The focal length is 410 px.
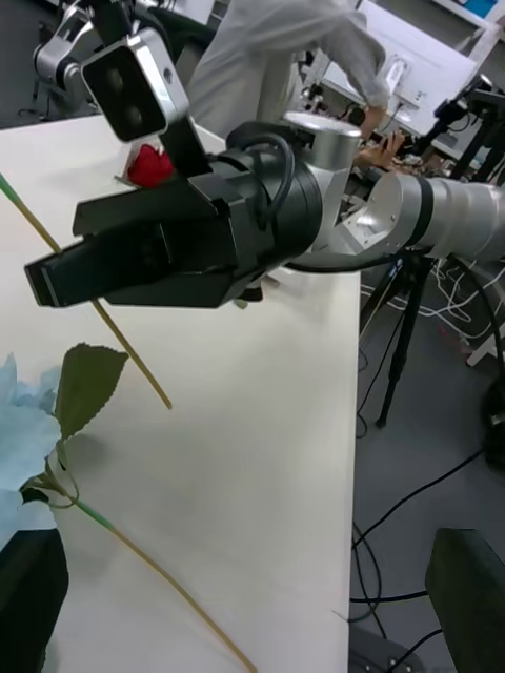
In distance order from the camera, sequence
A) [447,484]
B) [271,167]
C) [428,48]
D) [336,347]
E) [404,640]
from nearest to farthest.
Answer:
[271,167] < [336,347] < [404,640] < [447,484] < [428,48]

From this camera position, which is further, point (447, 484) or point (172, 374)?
point (447, 484)

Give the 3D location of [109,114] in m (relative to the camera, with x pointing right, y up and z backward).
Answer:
(-0.075, 0.120, -0.219)

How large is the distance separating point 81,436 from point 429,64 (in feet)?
8.932

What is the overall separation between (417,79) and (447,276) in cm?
197.7

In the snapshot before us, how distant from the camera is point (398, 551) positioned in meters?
1.392

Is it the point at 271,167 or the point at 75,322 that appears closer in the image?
the point at 271,167

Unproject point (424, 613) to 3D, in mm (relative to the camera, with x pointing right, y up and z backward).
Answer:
(553, -880, -1294)

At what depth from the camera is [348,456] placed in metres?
0.486

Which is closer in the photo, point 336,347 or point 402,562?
point 336,347

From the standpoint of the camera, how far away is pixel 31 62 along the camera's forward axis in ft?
11.478

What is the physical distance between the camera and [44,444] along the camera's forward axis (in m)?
0.249

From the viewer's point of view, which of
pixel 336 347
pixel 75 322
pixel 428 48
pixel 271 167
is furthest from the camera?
pixel 428 48

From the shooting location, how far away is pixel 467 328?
3.074 m

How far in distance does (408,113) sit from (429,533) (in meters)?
2.214

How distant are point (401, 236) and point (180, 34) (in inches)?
53.23

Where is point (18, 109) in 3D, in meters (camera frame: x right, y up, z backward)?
(-1.537, 1.509, -2.706)

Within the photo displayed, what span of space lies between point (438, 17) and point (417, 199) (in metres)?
5.910

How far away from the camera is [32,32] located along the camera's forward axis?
13.706 feet

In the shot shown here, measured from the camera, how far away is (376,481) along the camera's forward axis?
156.9cm

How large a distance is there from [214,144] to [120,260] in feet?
2.431

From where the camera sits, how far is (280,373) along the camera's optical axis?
1.792 ft

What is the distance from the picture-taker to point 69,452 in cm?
34.8
